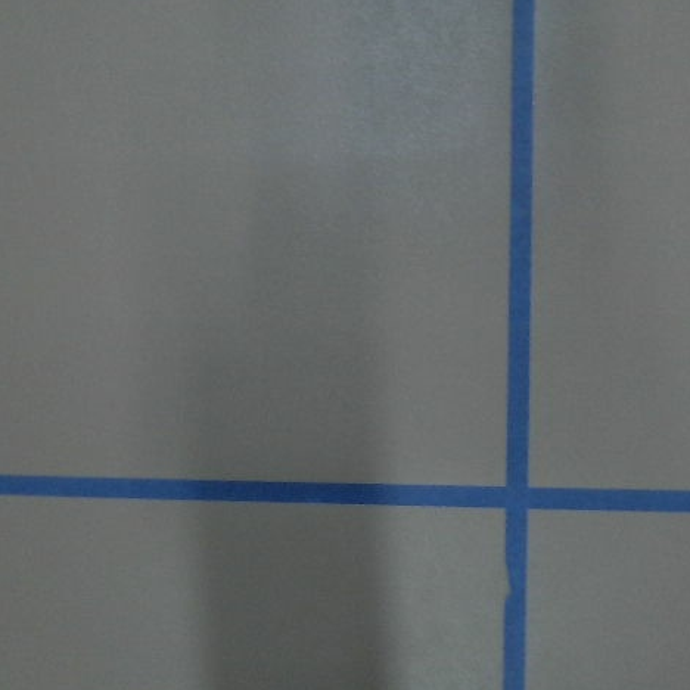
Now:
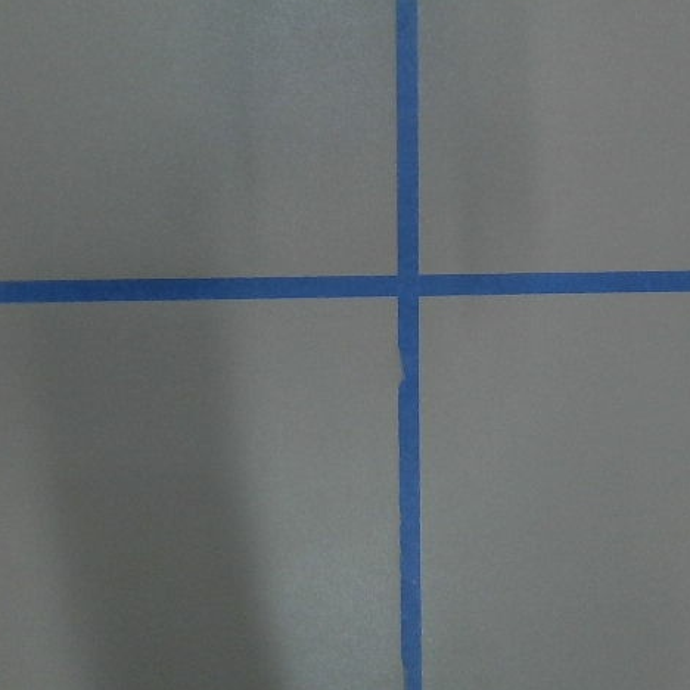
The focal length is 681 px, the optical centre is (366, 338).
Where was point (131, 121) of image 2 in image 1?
[256, 333]
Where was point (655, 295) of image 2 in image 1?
out of view
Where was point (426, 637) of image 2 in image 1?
out of view
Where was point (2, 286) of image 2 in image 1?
[132, 482]
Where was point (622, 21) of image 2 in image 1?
out of view
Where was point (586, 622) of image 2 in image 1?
out of view
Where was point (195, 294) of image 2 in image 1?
[307, 496]
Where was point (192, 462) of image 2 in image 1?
[297, 662]
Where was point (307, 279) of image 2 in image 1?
[415, 486]
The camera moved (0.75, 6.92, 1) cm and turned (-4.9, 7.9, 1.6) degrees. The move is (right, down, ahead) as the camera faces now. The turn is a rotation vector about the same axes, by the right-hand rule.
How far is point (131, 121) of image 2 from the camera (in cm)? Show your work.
Match in image 1: (256, 333)
Lens distortion: small
With the camera's turn undone = (256, 333) rotated by (4.9, -7.9, -1.6) degrees = (155, 278)
Disparity in y = 278 - 121 = 157 px
Pixels from centre = 278 - 338 = -60 px
Depth = (focal length * move down - pixels from centre * move ahead) / disparity = (681 * 6.92 - (-60) * 1) / 157 = (4712.52 - (-60)) / 157 = 4772.52 / 157 = 30.4 cm
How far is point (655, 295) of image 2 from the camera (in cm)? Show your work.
Match in image 1: out of view, so can't triangulate
Depth: about 32.4 cm
